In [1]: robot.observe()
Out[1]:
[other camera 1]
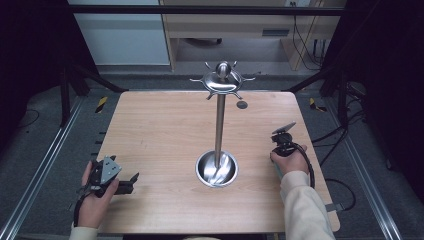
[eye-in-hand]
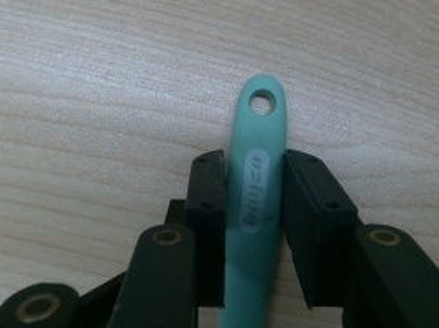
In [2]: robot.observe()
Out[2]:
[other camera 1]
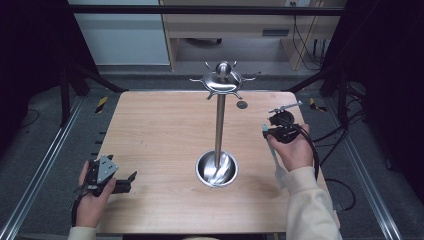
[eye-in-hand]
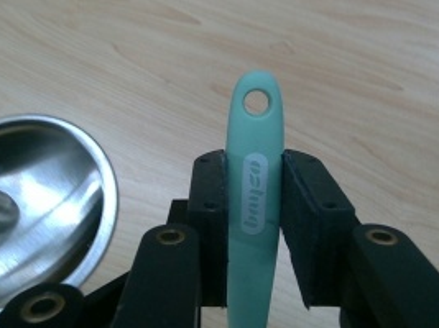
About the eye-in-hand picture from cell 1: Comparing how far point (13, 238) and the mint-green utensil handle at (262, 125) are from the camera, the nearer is the mint-green utensil handle at (262, 125).
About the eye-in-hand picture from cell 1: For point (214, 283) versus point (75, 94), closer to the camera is point (214, 283).
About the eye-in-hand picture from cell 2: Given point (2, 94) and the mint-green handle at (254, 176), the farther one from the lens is point (2, 94).
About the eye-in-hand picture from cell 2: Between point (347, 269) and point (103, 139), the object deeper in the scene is point (103, 139).
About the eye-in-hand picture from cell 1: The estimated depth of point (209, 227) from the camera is 2.9 inches.
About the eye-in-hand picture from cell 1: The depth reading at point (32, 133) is 4.5 inches.
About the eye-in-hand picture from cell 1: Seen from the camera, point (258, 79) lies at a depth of 4.3 inches.
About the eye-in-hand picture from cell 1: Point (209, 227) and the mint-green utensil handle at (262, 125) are 1.2 inches apart.
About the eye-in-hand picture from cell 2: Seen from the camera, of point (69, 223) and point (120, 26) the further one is point (120, 26).
